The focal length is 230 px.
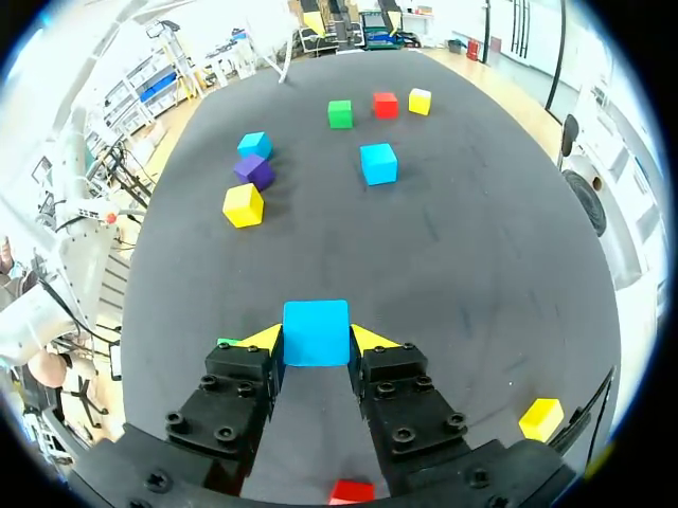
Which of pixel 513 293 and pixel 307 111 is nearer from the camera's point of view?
pixel 513 293

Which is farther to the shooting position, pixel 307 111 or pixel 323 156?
pixel 307 111

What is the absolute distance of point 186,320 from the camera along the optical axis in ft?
0.601

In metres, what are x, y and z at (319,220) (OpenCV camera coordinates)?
(-0.004, -0.024, 0.210)

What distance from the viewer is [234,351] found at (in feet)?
0.220

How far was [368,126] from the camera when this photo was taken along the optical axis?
270 mm

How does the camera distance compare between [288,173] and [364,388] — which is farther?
[288,173]

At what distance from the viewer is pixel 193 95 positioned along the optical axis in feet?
9.126

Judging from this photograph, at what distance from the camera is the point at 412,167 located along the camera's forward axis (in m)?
0.224

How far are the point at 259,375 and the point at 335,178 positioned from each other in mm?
209

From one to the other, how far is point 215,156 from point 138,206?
6.711 ft

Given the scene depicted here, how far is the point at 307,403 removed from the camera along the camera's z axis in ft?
0.449

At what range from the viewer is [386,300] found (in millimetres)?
166

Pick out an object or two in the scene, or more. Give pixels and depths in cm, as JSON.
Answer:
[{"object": "cube", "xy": [316, 333], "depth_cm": 9.6}]

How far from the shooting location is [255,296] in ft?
0.605

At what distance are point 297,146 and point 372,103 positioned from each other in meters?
0.154

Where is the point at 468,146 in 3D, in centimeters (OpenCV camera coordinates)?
(19.1, -13.1, 22.9)

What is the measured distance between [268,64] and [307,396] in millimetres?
4232
